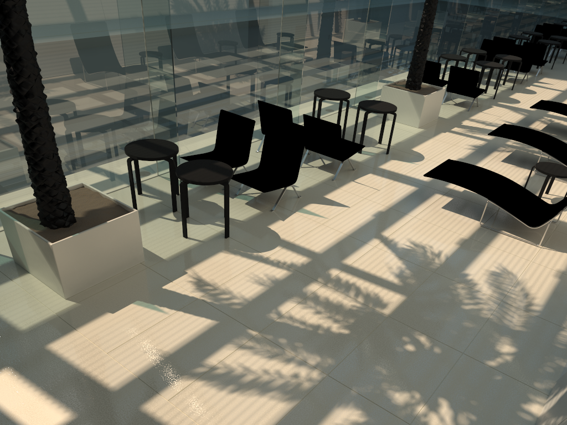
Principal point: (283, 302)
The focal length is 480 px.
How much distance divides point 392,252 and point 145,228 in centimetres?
314

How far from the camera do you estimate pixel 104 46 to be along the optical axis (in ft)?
19.3

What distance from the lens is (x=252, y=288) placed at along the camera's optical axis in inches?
208

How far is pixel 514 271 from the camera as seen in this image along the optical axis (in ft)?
19.4

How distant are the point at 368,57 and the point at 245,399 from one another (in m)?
8.97

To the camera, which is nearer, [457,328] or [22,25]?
[22,25]

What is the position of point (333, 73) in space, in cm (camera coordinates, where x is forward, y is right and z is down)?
(985, 101, -467)

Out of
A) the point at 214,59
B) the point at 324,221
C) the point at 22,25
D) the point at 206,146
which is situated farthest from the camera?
the point at 206,146

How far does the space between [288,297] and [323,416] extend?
1.60 metres

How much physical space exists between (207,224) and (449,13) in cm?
1078

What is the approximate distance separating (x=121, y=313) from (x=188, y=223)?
192cm

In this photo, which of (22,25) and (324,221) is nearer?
(22,25)

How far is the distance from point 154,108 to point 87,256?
2913mm

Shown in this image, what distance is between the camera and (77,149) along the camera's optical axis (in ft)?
20.2

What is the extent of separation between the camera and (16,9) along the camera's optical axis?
12.2ft

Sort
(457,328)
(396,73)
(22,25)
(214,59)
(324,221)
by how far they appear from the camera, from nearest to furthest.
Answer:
(22,25), (457,328), (324,221), (214,59), (396,73)

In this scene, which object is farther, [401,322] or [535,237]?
[535,237]

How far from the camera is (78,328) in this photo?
4.58 meters

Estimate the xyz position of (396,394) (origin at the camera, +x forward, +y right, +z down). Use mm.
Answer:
(4199, 985, 801)

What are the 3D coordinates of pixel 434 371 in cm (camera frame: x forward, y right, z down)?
(446, 140, 64)

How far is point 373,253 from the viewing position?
6.03 meters

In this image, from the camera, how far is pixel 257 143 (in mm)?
8783

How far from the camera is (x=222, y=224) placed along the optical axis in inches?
250
